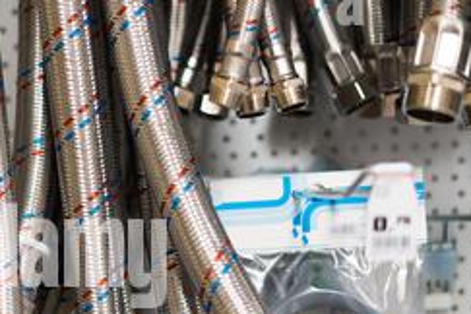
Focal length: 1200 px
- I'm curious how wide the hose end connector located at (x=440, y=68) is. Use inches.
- 1.2 in.
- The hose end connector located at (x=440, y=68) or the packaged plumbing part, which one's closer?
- The hose end connector.
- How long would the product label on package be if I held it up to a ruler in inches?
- 5.2 in.
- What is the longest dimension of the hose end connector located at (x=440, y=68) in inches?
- 2.3 in.
